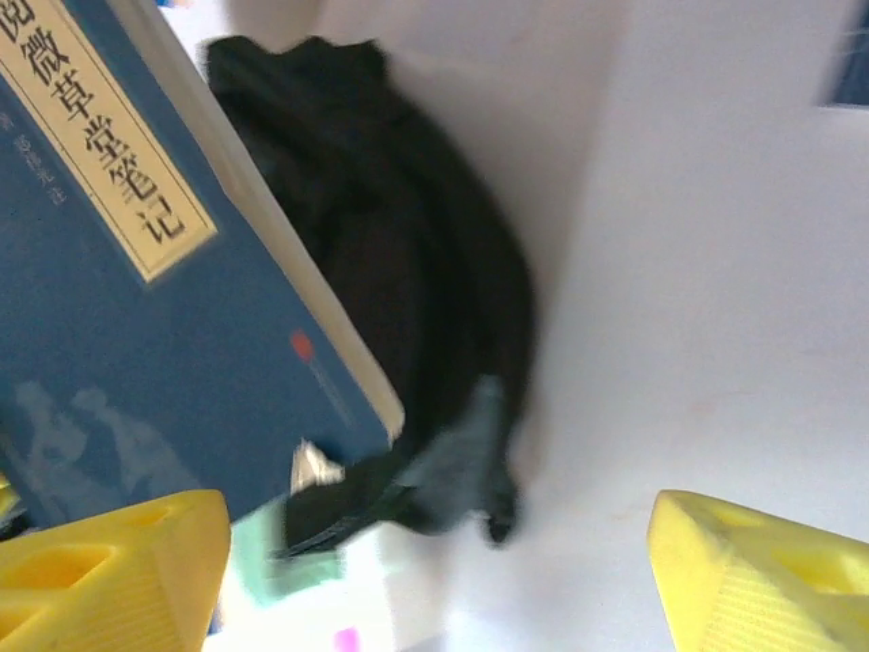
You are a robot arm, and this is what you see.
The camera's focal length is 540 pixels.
Operator: Suppose another picture is butted against this photo's left edge. Is the book at x=124, y=272 nearer that shared border than the opposite edge?
Robot: Yes
Operator: If this photo were rotated 90 degrees clockwise, would the book at x=124, y=272 end up nearer the bottom or top?
Robot: Top
